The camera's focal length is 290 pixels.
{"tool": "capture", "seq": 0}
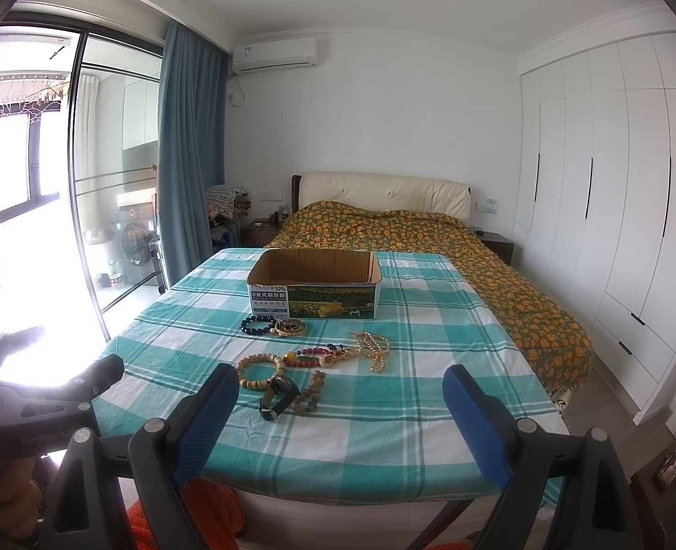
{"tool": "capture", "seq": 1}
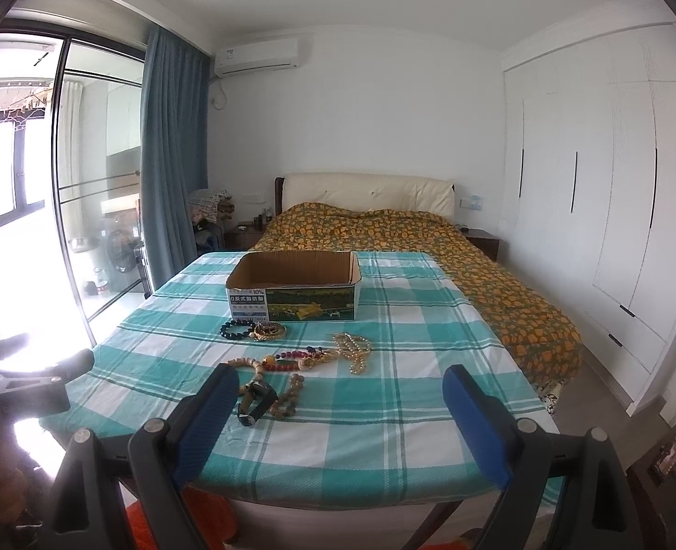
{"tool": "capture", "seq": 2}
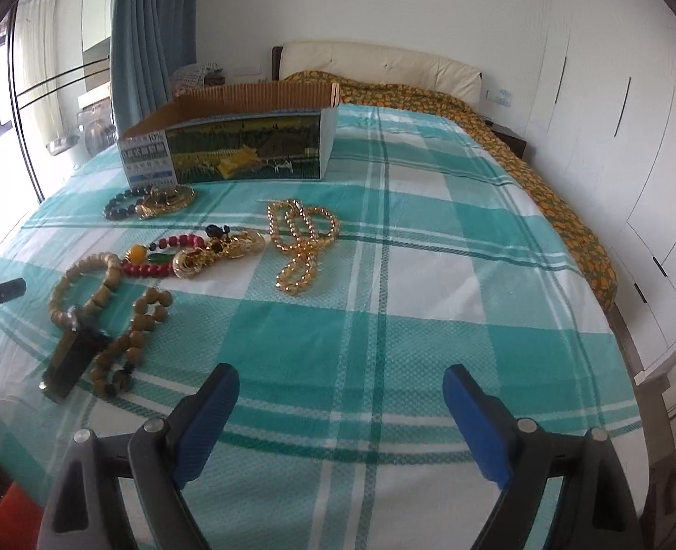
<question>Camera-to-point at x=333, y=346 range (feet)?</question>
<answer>0.6ft</answer>
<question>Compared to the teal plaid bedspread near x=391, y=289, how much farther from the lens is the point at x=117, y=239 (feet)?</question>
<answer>0.1ft</answer>
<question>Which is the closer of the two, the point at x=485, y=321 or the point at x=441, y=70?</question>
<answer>the point at x=485, y=321</answer>
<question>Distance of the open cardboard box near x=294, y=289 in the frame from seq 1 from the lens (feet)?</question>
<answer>1.9ft</answer>
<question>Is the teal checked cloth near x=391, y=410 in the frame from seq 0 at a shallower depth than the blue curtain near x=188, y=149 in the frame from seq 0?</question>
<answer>yes</answer>
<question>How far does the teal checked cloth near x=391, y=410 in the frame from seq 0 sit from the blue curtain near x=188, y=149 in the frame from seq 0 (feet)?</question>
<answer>7.3ft</answer>
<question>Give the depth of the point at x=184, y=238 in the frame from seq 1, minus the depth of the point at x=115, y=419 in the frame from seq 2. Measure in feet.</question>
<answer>6.3ft</answer>
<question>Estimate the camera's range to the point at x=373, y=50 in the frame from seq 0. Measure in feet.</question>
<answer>7.2ft</answer>
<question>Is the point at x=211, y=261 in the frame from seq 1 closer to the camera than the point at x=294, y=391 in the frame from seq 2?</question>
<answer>no</answer>
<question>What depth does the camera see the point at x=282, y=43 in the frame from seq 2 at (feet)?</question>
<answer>5.9ft</answer>
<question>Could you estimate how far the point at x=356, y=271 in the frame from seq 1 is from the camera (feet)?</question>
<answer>2.2ft</answer>
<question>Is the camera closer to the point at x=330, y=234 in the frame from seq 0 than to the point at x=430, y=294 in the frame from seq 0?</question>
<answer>no</answer>
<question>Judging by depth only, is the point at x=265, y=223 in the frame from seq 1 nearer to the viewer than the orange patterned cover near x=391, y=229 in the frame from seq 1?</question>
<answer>no</answer>
